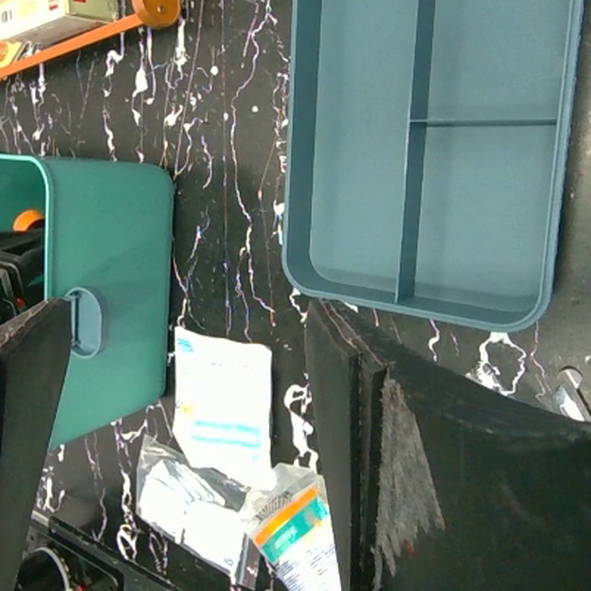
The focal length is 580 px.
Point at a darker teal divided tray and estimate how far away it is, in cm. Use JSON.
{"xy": [432, 106], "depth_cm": 33.2}
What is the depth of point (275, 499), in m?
0.413
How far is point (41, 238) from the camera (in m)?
0.424
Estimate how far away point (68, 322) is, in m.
0.146
